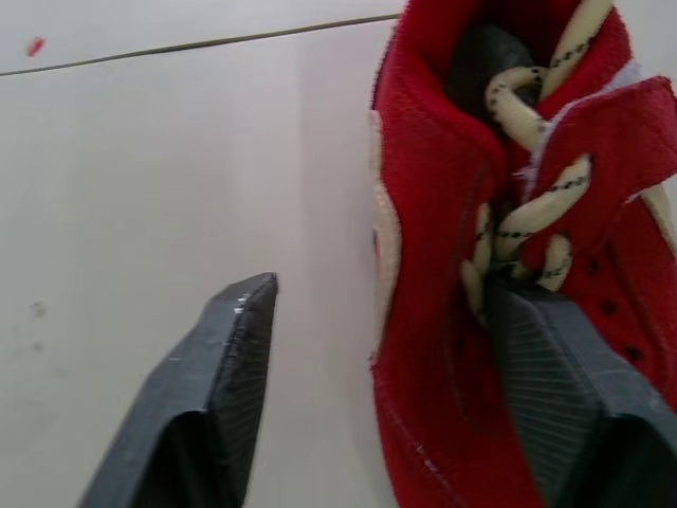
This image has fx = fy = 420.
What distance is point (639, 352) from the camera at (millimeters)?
90
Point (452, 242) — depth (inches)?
3.5
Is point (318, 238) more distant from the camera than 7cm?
yes
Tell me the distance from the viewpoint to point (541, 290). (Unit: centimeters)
8.7
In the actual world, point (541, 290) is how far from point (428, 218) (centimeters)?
2.8
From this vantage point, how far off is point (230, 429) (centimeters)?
6.6
